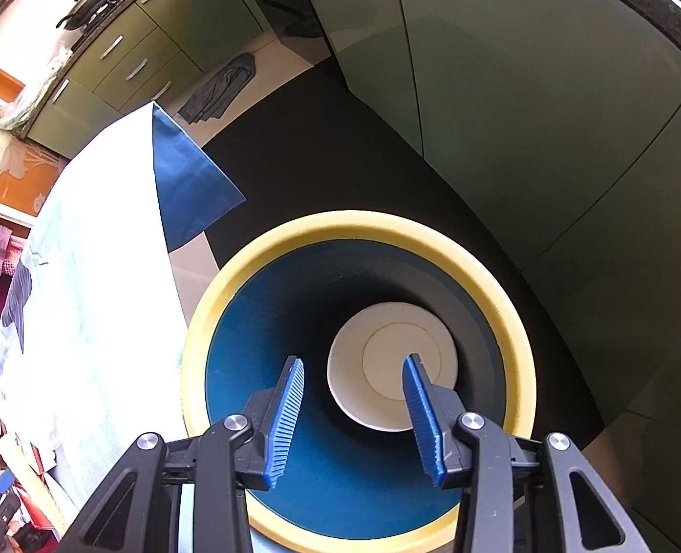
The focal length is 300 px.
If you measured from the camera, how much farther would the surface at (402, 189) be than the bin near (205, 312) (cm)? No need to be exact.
approximately 63 cm
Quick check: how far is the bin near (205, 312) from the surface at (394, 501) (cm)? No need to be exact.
approximately 20 cm
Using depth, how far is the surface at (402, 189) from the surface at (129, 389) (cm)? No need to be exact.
approximately 81 cm
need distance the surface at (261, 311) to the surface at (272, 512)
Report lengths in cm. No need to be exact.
approximately 16 cm
